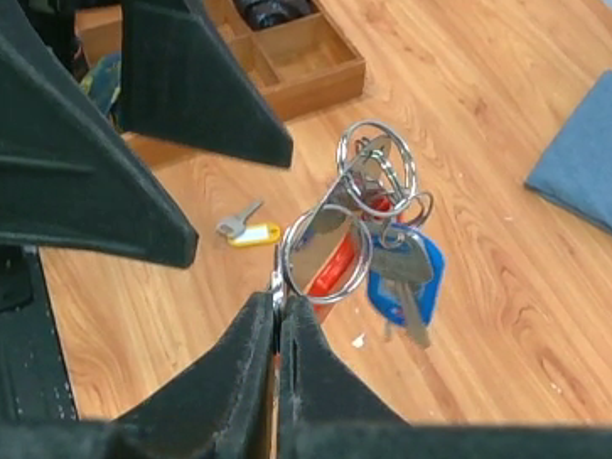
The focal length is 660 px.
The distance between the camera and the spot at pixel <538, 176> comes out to 24.6 inches.
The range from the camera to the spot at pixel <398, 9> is 31.3 inches.
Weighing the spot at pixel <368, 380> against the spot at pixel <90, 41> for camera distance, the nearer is the spot at pixel <368, 380>.
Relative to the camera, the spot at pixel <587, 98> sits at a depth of 26.9 inches.
